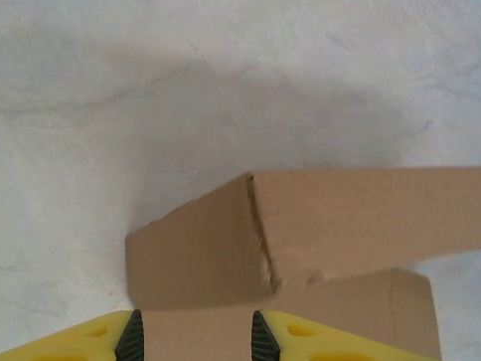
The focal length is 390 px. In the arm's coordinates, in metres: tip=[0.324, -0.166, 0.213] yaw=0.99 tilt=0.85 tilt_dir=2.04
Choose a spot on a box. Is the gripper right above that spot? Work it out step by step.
Box: at (349, 223)
Spot straight below the gripper: (51, 301)
Offset right in the picture ~ 0.098 m
Offset up in the picture ~ 0.037 m
Picture right, in the arm's axes = (cos(yaw), sin(yaw)) = (cos(0.99), sin(0.99)) = (0.549, 0.836)
Picture up, in the arm's axes = (-sin(yaw), cos(yaw)) = (-0.836, 0.549)
Move = offset right * picture right + offset up * picture up = 0.098 * (0.549, 0.836) + 0.037 * (-0.836, 0.549) = (0.023, 0.102) m
Target = tip + move = (0.324, -0.166) + (0.023, 0.102) = (0.347, -0.064) m
Length of the move = sqrt(0.023**2 + 0.102**2) = 0.105 m
Lined up (within 0.02 m)? 0.105 >= 0.02, so no
